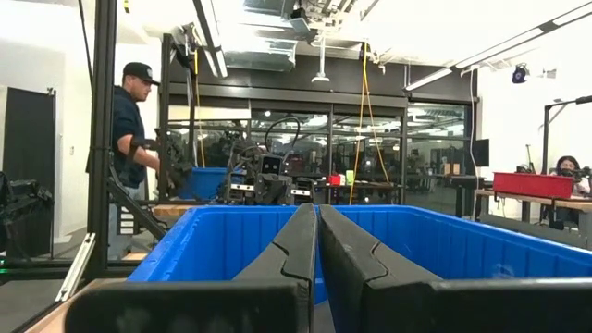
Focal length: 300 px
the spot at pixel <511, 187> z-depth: 3.46 meters.
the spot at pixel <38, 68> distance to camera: 3.39 meters.
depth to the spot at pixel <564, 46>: 4.04 meters.
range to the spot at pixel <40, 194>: 0.91 meters.
